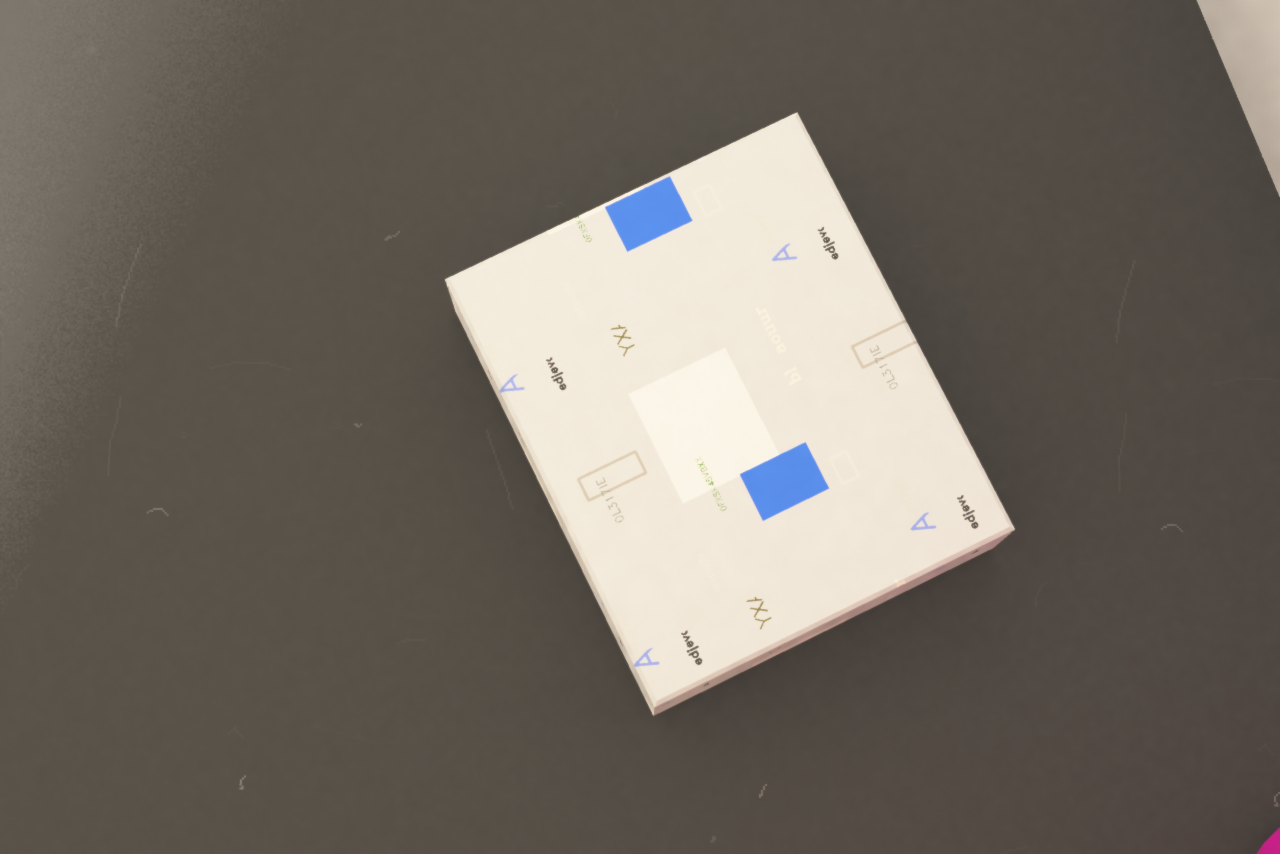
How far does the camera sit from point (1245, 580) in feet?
1.491

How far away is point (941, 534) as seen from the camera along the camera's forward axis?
42.8 cm

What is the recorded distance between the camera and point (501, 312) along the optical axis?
0.435 meters

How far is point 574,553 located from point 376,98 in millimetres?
98

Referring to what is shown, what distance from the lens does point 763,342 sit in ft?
1.424

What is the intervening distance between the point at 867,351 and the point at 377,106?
0.363 feet

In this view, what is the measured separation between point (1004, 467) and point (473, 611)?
4.10 inches

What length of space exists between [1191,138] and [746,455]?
0.115 meters

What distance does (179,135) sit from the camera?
0.469m

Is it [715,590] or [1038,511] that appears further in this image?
[1038,511]

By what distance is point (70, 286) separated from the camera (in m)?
0.464

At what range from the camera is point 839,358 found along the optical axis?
43.3cm

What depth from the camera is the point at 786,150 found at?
44.0 centimetres

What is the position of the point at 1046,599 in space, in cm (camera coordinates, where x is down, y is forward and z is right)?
(3.2, 45.4, 7.6)

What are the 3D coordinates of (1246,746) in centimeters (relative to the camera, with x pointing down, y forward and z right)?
(5.9, 44.9, 11.3)

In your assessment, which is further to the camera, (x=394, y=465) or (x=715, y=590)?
(x=394, y=465)

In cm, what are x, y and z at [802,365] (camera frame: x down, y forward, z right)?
(-1.1, 43.3, 2.9)

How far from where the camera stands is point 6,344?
46.2cm

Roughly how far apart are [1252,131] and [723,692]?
0.493 feet

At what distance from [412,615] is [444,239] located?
7.3 centimetres
